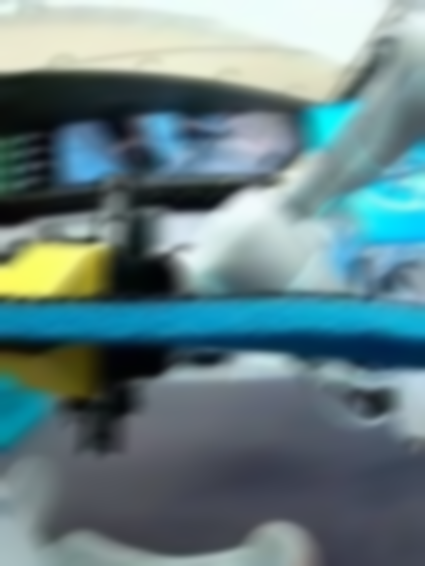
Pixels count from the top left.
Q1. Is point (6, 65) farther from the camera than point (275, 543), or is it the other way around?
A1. point (6, 65)

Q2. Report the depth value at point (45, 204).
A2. about 284.3 inches

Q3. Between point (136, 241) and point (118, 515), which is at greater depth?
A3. point (118, 515)

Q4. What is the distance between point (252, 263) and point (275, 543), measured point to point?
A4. about 8.7 inches

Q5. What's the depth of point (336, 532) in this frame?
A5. about 11.9 inches

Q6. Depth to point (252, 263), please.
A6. about 12.6 inches

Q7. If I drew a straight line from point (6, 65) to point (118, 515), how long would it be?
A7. about 258.5 inches

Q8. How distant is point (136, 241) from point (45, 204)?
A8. about 314.2 inches

